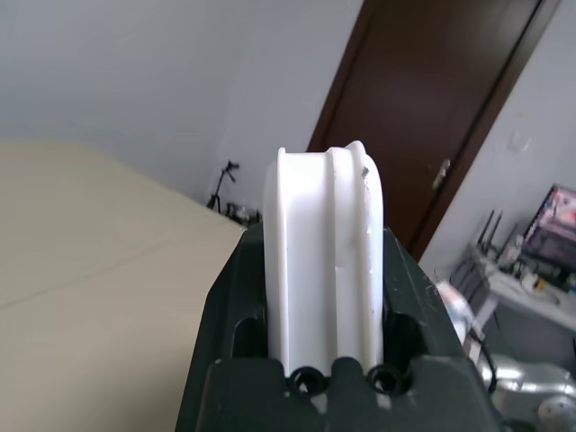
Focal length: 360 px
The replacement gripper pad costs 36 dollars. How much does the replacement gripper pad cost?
36 dollars
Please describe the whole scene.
A black gripper with a white, ridged piece between its sides fills the lower middle of a tilted view of a room. A pale, flat surface stretches across the left, with a small dark tripod-like stand beyond it. Behind are light walls and a dark brown door, and on the right a desk holds a screen and some equipment.
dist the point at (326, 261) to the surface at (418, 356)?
Around 0.028 m.
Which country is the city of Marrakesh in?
Marrakesh is in Morocco.
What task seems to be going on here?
A gripper seems to be holding up a white, ridged piece, though what it will do with it isn't clear.
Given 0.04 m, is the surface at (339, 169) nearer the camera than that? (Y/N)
N.
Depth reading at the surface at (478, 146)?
Around 2.231 m.
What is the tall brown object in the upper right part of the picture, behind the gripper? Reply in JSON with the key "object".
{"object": "door"}
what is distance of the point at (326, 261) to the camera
Around 0.084 m.
